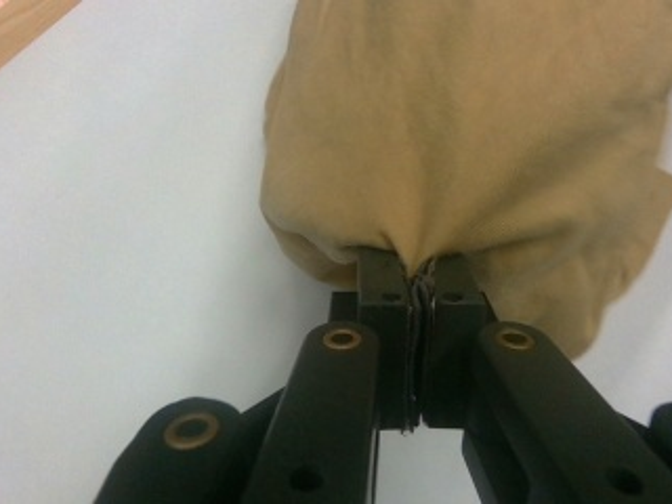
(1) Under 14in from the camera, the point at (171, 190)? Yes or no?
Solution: yes
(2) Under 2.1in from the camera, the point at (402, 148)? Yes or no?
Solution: no
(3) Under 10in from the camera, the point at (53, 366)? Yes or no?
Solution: yes
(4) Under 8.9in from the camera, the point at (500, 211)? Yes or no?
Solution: yes
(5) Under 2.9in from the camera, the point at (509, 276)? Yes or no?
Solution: no
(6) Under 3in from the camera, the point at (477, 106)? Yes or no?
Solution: no
